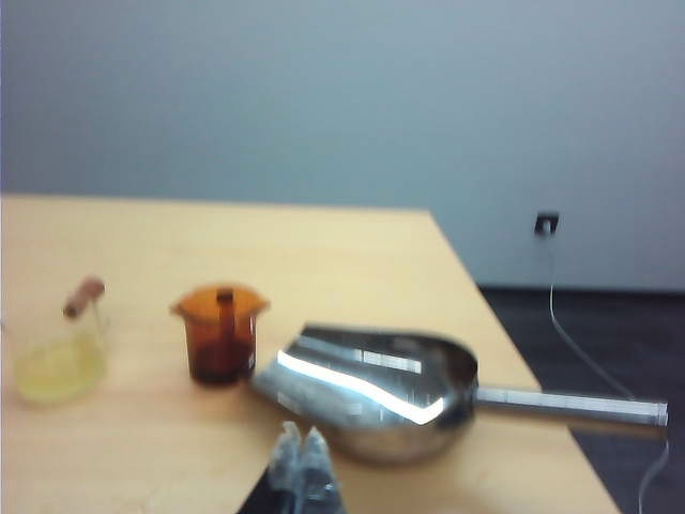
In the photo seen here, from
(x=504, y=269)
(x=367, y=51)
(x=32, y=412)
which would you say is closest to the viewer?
(x=32, y=412)

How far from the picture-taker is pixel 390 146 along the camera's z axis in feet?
5.939

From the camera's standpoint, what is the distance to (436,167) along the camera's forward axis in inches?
73.69

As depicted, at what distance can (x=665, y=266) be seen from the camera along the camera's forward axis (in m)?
2.163

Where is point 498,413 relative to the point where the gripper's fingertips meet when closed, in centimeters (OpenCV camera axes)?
(10.0, 6.0, 20.2)

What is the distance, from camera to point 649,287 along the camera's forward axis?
218.5cm

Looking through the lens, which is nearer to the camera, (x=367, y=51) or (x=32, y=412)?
(x=32, y=412)

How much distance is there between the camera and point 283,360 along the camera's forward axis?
0.376 metres

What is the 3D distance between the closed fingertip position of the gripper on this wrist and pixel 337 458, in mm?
236

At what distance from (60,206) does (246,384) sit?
0.503 m

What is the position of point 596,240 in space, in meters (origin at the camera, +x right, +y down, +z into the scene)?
(1.055, -0.064, 2.081)

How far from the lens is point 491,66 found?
172.3cm

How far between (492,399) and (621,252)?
2.123m

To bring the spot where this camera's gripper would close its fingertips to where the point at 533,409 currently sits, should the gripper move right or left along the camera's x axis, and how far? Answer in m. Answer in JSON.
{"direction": "right", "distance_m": 0.118}

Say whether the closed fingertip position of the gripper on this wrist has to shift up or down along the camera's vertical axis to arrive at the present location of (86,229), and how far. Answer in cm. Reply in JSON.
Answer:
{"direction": "up", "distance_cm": 7.0}

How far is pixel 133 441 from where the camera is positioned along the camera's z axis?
31.5 centimetres

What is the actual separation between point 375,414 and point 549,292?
2.060 metres

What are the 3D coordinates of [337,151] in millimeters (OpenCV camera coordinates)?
(-40, -384, 1797)

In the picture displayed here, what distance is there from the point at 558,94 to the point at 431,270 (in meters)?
1.510

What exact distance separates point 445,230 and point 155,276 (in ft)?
5.242

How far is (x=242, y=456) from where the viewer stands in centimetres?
30.9

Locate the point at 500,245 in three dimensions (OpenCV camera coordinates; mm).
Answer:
(641, -41, 2057)

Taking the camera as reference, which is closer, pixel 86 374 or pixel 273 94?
pixel 86 374

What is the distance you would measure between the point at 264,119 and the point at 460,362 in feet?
5.035

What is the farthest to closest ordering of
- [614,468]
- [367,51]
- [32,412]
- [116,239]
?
[367,51] → [614,468] → [116,239] → [32,412]

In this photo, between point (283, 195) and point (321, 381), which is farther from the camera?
point (283, 195)

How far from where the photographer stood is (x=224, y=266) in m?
0.560
